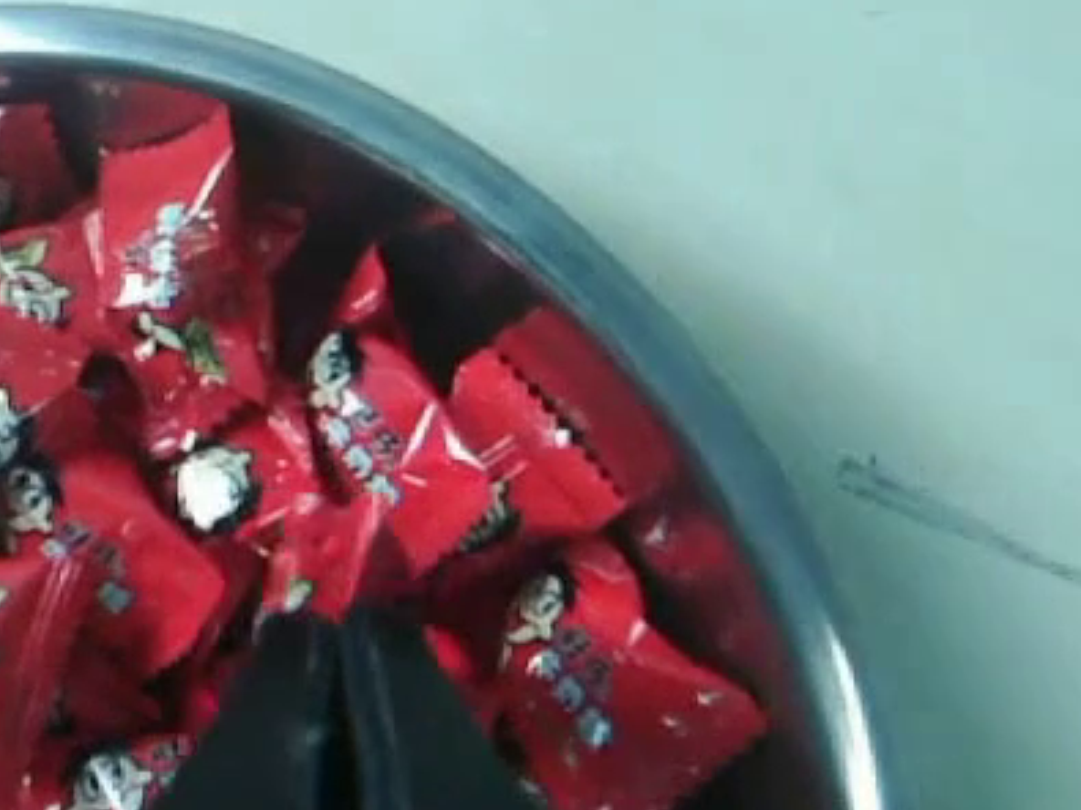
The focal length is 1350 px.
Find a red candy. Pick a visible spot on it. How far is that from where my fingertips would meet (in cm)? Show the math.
Where the fingertips would meet: pixel (340, 705), depth ≈ 12.0 cm
Red candy: pixel (619, 721), depth ≈ 16.3 cm
Ahead = object depth − fingertip depth = 16.3 − 12.0 = 4.3 cm
Right of the fingertips ≈ 3.3 cm
Down from the fingertips ≈ 1.3 cm
Distance = √(ahead² + right² + down²) = √(4.3² + 3.3² + 1.3²) = 5.6 cm
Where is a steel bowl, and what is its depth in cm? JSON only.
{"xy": [816, 803], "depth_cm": 15.0}
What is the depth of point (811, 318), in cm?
19.1
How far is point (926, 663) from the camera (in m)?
0.181
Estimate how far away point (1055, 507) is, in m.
0.181
